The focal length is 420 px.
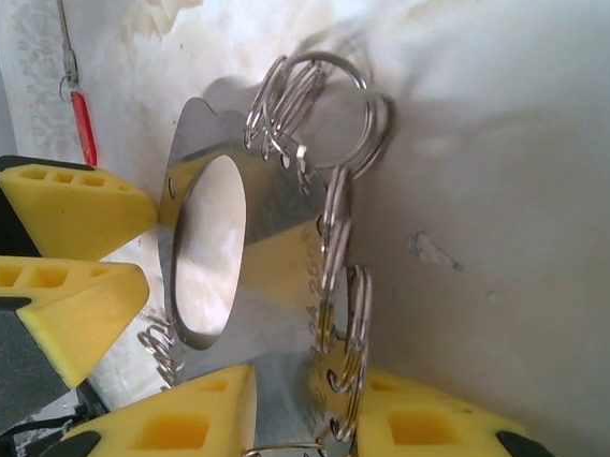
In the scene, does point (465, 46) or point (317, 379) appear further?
point (317, 379)

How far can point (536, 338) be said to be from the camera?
0.071 metres

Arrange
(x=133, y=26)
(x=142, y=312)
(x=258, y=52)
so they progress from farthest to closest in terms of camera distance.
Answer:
1. (x=142, y=312)
2. (x=133, y=26)
3. (x=258, y=52)

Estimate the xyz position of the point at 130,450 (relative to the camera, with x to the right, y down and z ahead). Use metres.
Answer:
(-0.025, 0.032, 0.061)

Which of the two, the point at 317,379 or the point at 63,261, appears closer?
the point at 317,379

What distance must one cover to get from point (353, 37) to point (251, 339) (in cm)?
9.6

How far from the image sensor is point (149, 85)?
0.173m

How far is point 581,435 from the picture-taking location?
6.8 cm

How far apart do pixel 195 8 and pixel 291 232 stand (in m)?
0.081

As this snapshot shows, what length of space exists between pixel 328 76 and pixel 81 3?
200 millimetres

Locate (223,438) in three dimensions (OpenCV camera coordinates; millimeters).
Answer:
(-13, 32, 65)

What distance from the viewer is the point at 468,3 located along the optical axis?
0.226 feet

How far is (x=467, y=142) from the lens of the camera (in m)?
0.074

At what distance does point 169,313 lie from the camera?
0.641 feet

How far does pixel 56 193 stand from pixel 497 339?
0.575 feet

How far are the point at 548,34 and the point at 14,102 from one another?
1.890 ft

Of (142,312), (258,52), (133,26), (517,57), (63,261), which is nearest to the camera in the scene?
(517,57)

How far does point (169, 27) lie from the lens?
15.1cm

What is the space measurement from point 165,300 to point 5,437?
283mm

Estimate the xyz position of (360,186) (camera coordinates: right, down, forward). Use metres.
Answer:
(0.012, -0.009, 0.095)

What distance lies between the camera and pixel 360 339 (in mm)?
93

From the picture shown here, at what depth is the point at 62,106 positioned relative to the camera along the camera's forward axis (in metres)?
0.302

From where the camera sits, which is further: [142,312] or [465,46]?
[142,312]
